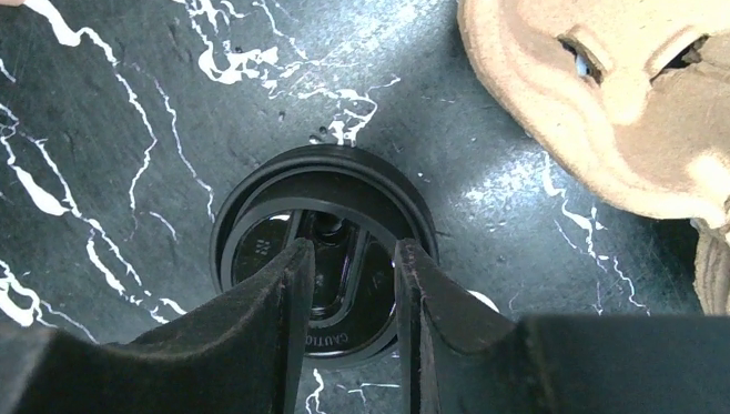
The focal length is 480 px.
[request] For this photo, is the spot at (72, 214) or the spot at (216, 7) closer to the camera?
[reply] The spot at (216, 7), by the look of it.
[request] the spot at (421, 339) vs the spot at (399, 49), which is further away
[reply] It's the spot at (399, 49).
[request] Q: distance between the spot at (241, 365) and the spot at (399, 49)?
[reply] ~135 mm
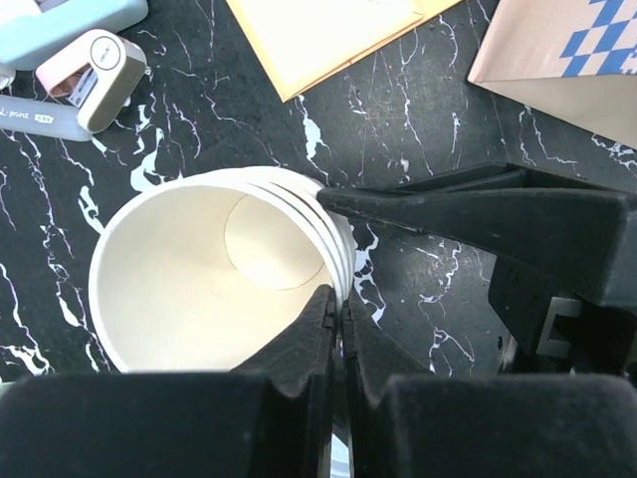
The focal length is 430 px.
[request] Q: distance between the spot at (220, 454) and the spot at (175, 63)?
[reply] ~321 mm
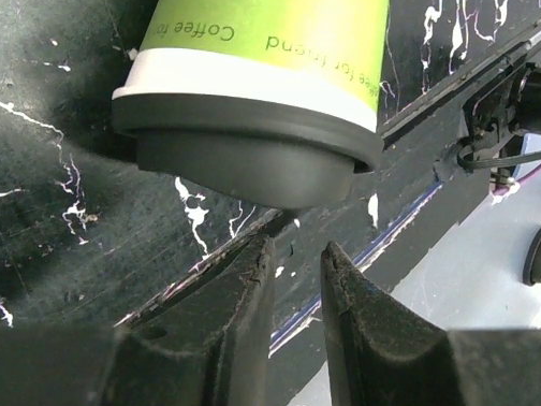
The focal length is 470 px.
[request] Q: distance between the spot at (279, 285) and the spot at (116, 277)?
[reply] ~104 mm
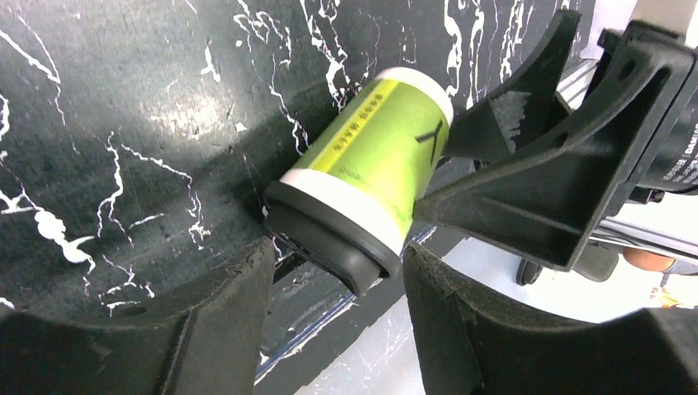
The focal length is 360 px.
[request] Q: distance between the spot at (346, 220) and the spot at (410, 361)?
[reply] ~348 mm
